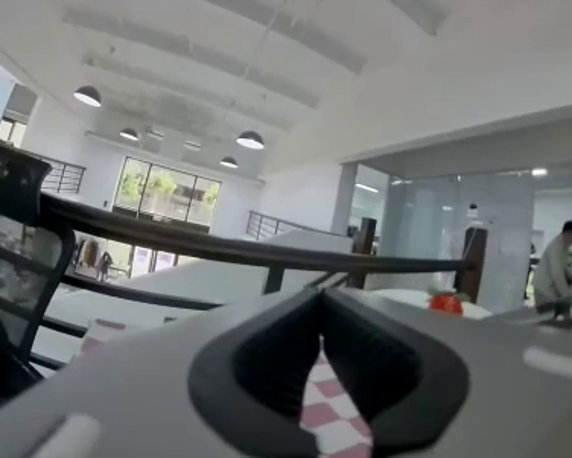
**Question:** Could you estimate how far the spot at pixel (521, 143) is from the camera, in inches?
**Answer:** 87.8 inches.

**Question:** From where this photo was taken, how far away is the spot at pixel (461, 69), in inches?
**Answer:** 58.8 inches.

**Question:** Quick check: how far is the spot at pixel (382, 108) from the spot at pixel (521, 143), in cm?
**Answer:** 228.9 centimetres.

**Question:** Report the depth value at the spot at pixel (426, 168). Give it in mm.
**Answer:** 3749 millimetres.

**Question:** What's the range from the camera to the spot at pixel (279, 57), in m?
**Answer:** 3.106 metres.

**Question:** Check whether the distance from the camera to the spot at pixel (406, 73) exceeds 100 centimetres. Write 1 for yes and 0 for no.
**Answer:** 1

